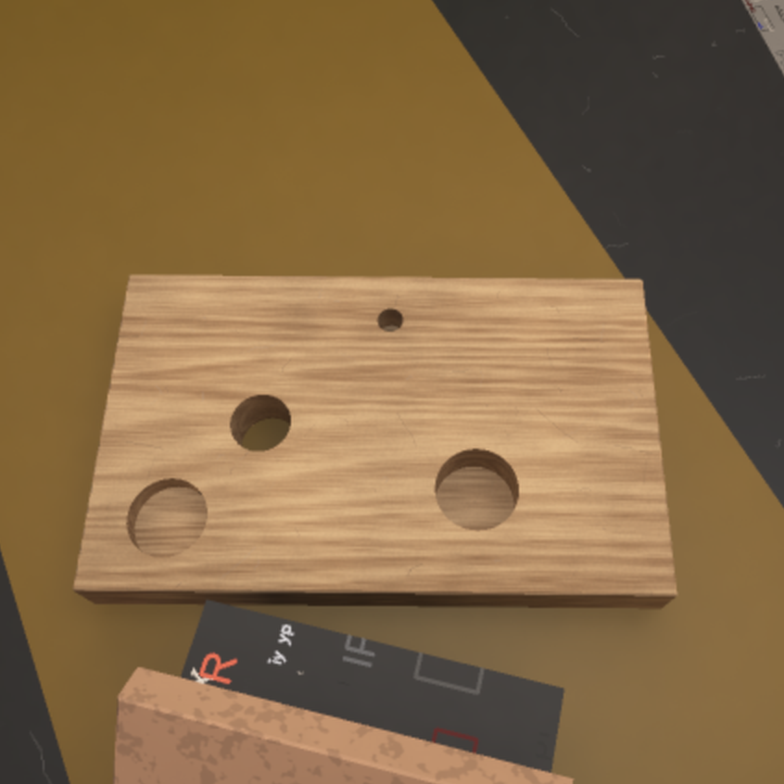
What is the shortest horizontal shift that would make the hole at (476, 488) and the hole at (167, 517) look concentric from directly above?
Around 8 cm

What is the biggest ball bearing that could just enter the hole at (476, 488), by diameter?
Around 2 cm

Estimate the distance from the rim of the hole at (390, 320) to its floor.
Around 1 cm

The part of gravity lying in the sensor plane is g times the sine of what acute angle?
Around 23 deg

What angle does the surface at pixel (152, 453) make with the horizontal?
Around 0 deg

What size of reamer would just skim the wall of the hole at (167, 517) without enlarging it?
Around 2 cm

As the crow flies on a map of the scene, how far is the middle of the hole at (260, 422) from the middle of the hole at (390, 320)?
Around 5 cm

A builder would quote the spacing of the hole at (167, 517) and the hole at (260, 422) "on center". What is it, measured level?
Around 4 cm

